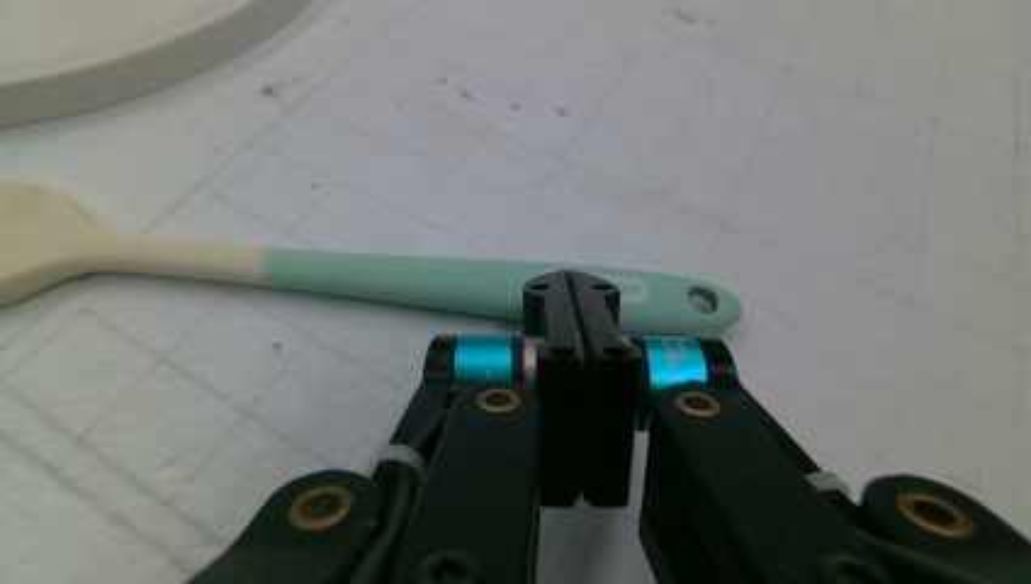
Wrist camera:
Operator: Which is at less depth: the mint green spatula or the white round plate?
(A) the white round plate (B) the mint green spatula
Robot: B
